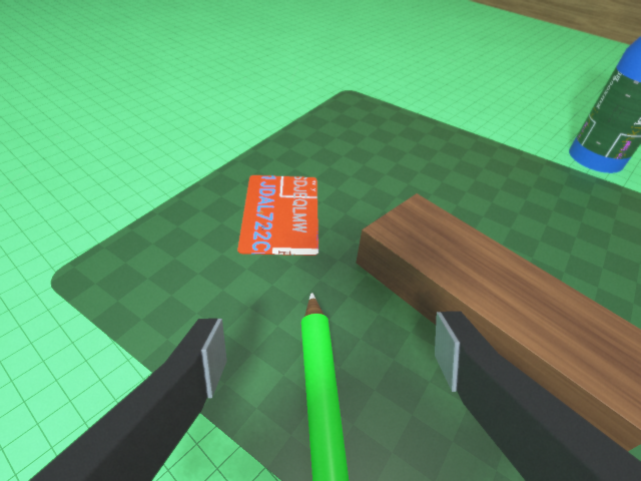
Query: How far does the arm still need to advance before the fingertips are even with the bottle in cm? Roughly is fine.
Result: About 22 centimeters.
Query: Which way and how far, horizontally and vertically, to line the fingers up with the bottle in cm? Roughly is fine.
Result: Right by 24 centimeters and up by 8 centimeters.
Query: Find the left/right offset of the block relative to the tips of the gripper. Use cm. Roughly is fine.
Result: Right by 10 centimeters.
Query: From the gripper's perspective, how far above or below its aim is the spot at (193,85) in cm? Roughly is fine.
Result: Up by 11 centimeters.
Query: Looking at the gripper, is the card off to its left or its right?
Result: Left.
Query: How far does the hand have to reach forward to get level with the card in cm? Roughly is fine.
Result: About 15 centimeters.
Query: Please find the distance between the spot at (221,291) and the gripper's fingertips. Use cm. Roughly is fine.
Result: About 11 centimeters.
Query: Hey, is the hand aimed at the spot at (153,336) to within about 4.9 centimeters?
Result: No.
